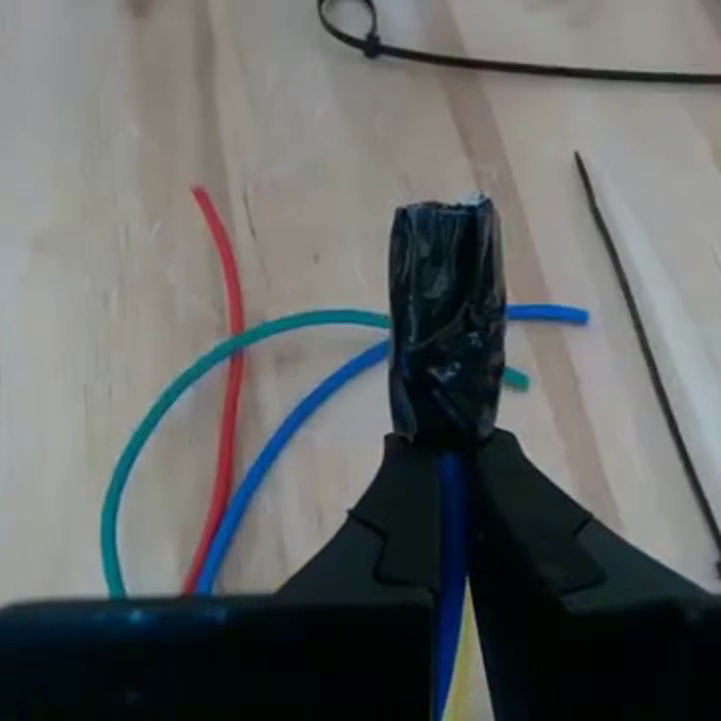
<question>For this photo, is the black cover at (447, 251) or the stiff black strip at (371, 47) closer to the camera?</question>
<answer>black cover</answer>
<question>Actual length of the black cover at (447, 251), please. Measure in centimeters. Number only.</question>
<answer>3.7</answer>
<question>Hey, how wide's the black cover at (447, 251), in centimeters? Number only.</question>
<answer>1.7</answer>
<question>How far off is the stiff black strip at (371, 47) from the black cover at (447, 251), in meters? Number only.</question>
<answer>0.210</answer>
